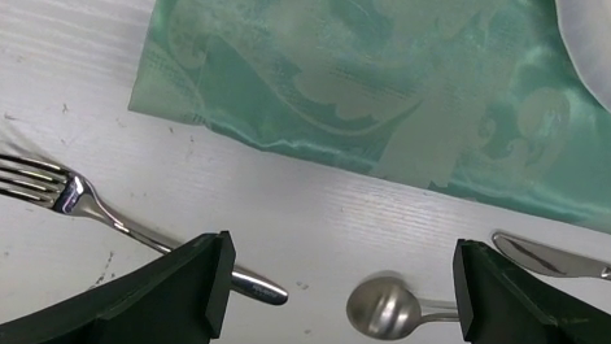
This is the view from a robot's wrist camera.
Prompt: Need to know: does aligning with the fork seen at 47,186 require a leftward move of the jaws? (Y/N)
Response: Y

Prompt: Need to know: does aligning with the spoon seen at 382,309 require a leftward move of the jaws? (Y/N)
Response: N

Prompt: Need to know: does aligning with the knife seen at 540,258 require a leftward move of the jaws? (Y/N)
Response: N

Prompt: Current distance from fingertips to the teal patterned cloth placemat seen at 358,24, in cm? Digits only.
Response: 15.5

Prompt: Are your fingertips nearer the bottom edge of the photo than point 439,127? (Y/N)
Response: Y

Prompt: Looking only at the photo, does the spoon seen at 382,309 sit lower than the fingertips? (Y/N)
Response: Y

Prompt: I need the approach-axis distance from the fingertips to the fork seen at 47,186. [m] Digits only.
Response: 0.088

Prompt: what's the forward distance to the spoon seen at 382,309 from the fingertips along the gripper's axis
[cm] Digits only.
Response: 8.0

